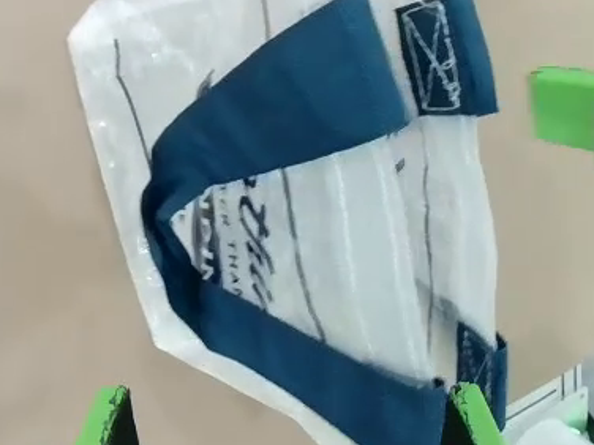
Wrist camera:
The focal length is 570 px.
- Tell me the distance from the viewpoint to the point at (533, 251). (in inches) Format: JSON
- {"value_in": 21.4}
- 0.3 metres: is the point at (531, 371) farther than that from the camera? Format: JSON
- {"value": true}
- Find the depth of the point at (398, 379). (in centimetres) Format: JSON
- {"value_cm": 17.9}
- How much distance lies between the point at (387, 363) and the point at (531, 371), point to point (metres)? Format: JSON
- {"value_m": 0.464}
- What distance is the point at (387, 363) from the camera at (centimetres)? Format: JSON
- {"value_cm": 18.3}
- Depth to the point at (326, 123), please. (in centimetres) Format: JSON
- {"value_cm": 16.3}
